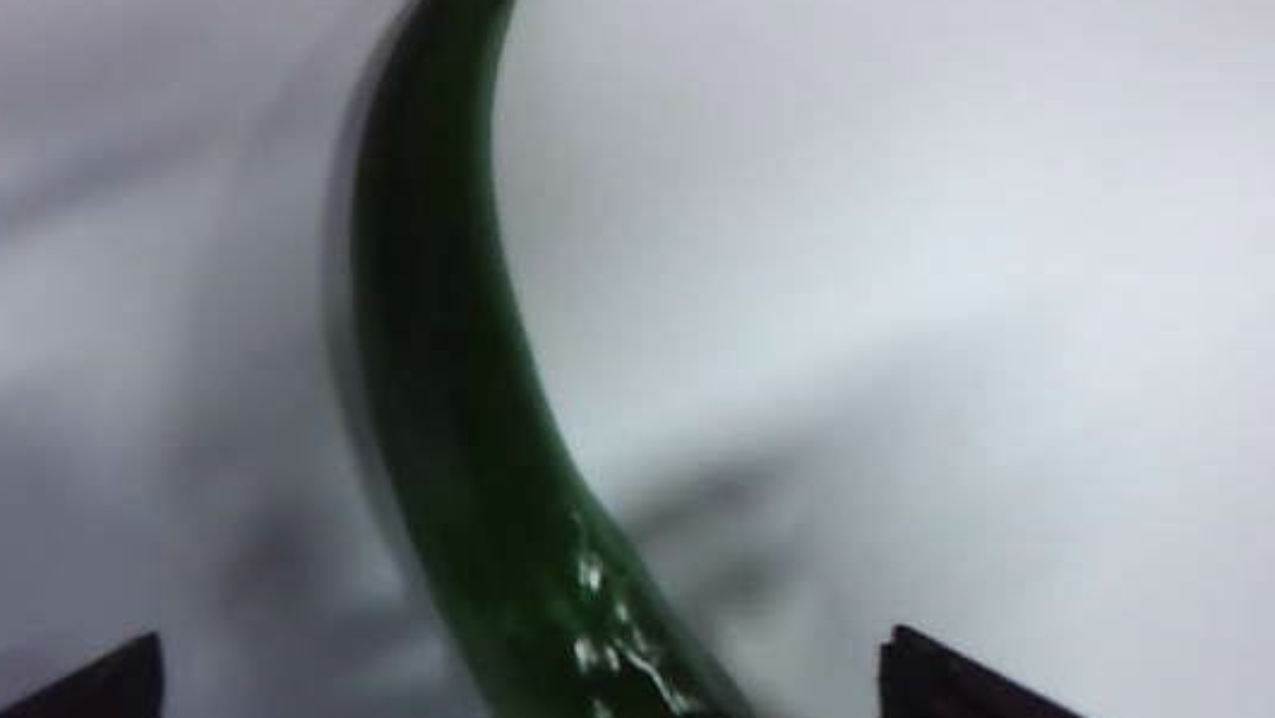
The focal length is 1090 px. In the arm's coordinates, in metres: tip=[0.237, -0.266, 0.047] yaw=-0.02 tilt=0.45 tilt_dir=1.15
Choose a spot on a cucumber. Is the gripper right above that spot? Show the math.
Cucumber: at (519, 522)
Going straight down, the gripper lands at: (524, 668)
Error right in the picture ≈ 0.000 m
Error up in the picture ≈ 0.017 m
Picture right, in the arm's axes = (cos(yaw), sin(yaw)) = (cos(-0.02), sin(-0.02)) = (1.000, -0.020)
Picture up, in the arm's axes = (-sin(yaw), cos(yaw)) = (0.020, 1.000)
Move = error right × picture right + error up × picture up = 0.000 × (1.000, -0.020) + 0.017 × (0.020, 1.000) = (0.000, 0.017) m
New position = tip + move = (0.237, -0.266) + (0.000, 0.017) = (0.237, -0.249) m
Length of the move = √(0.000² + 0.017²) = 0.017 m
Lined up (within 0.02 m)? 0.017 < 0.02, so yes
